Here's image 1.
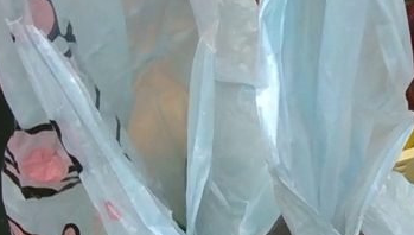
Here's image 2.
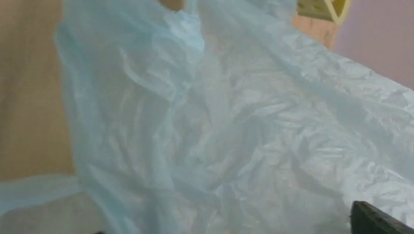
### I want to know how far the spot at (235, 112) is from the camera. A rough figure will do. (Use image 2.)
The spot at (235, 112) sits about 146 mm away.

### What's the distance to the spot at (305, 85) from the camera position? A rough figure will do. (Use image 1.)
90 mm.

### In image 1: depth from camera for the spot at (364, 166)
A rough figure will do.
Somewhere near 90 mm.

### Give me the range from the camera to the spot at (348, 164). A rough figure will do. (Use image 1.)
Looks like 91 mm.

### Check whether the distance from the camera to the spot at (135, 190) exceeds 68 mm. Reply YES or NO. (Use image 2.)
YES

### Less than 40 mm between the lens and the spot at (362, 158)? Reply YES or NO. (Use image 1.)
NO

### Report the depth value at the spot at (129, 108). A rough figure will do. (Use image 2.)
Somewhere near 127 mm.

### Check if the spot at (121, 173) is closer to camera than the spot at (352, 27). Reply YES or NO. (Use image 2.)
YES

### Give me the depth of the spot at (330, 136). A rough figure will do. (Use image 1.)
90 mm or so.

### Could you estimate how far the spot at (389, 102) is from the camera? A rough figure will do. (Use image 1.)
Looks like 85 mm.

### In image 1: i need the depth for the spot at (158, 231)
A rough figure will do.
I'd say 182 mm.

